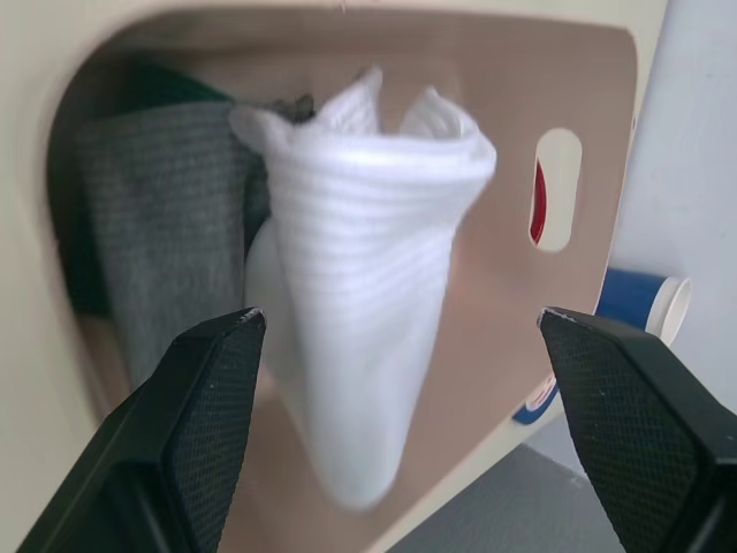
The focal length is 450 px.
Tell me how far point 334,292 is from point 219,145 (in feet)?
0.156

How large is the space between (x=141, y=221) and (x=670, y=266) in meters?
0.532

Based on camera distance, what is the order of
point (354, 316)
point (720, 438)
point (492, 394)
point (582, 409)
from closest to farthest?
point (720, 438) < point (582, 409) < point (354, 316) < point (492, 394)

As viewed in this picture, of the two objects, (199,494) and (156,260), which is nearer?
(199,494)

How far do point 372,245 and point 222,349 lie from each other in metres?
0.040

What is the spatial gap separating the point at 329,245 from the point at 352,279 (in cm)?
1.1

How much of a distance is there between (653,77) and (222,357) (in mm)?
552

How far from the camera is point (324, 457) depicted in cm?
13.3

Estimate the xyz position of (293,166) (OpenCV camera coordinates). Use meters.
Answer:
(-0.014, -0.021, 0.086)

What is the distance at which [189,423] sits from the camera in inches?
2.39

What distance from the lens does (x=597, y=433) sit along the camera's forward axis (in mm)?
78

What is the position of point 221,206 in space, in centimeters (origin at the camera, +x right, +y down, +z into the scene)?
(-3.7, -1.8, 11.5)

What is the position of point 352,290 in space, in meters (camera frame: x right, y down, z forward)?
(-0.003, 0.003, 0.102)

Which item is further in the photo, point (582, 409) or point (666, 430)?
point (582, 409)

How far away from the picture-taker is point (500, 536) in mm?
479

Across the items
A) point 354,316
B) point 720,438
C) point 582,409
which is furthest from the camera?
point 354,316

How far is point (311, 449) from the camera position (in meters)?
0.134

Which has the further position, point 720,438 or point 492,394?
point 492,394

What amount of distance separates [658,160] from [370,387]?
1.613ft

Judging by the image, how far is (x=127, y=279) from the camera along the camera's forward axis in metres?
0.119

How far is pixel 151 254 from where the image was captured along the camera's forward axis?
11.7cm

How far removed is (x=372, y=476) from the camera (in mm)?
142

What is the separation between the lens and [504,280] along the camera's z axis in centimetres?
28.0
